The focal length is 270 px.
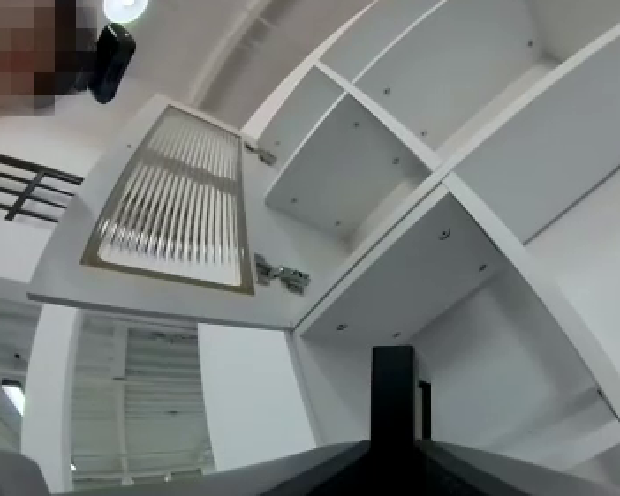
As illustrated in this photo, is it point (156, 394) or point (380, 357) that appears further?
point (156, 394)

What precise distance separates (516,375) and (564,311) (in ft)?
0.88

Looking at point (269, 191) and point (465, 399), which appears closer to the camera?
point (465, 399)

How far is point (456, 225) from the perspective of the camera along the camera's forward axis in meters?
0.26

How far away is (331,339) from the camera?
14.68 inches

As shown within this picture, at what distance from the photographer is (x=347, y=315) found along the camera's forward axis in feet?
1.11

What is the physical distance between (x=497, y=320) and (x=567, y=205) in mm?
224

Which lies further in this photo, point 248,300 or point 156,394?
point 156,394

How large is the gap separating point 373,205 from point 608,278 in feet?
1.71

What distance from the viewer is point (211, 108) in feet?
9.97

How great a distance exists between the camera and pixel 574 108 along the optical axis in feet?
0.61

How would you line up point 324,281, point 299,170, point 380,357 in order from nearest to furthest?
point 380,357 < point 324,281 < point 299,170

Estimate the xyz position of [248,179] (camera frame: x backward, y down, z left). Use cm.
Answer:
(-62.8, -15.3, 13.9)

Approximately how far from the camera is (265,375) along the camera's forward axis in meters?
0.91

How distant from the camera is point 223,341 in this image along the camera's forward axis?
1.35 metres

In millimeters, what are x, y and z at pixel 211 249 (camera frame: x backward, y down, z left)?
(-401, 0, 142)

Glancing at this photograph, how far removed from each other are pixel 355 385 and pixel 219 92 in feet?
11.33

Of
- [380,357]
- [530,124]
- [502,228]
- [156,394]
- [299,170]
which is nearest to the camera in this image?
[380,357]

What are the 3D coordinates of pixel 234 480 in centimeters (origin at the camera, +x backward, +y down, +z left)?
(-6.1, 6.4, 2.7)

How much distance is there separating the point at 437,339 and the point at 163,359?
2.75m

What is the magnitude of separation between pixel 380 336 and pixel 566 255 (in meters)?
0.33

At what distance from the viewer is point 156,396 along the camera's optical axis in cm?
295.8

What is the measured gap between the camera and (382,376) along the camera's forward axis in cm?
8.9
